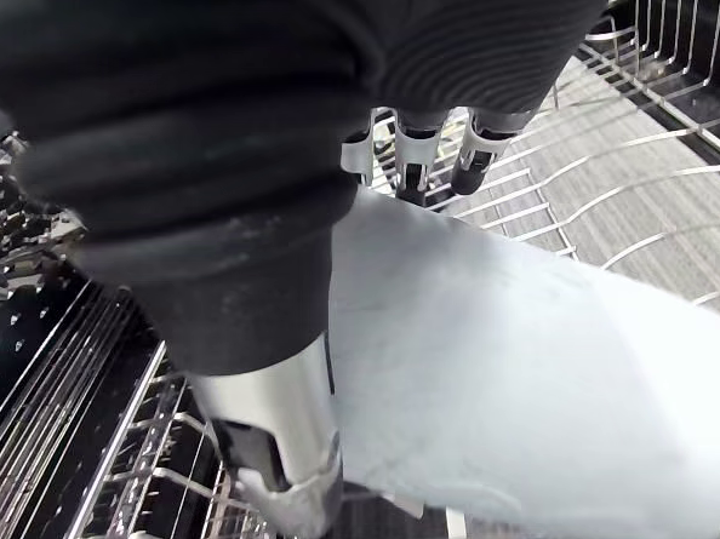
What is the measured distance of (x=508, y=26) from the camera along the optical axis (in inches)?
2.50

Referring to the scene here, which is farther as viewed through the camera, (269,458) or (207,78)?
(269,458)

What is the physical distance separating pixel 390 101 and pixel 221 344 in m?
0.057

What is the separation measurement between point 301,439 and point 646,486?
0.097 m

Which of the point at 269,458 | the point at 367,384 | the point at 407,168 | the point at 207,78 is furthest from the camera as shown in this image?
the point at 407,168

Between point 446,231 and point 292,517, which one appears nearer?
point 292,517

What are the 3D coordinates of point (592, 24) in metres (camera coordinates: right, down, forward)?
(0.045, -0.048, 0.075)

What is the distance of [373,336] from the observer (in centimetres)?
9.7

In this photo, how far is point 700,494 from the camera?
9.8 cm

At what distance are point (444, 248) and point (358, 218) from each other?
1.03 inches

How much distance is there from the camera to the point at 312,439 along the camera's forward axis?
67mm

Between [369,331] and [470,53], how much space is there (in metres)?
0.064

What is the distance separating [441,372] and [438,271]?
27 mm

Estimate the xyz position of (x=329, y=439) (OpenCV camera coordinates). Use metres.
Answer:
(-0.006, 0.033, 0.071)

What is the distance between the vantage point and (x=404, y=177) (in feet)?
0.561

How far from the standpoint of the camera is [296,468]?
2.64 inches

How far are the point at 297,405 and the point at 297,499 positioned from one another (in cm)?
2.2

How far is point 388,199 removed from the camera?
11.3cm

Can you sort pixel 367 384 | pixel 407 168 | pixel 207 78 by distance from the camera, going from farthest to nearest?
pixel 407 168
pixel 367 384
pixel 207 78

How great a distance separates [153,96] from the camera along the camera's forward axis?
41 millimetres

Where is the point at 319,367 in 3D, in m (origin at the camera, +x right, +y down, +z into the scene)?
(-0.007, 0.018, 0.065)

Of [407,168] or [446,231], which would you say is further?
[407,168]

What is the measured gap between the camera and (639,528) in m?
0.100
